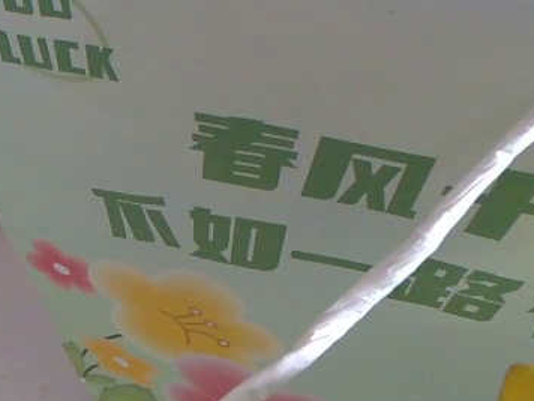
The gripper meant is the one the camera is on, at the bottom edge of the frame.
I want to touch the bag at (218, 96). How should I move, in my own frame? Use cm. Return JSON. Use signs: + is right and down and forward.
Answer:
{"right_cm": 0.2, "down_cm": -3.9, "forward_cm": 3.1}
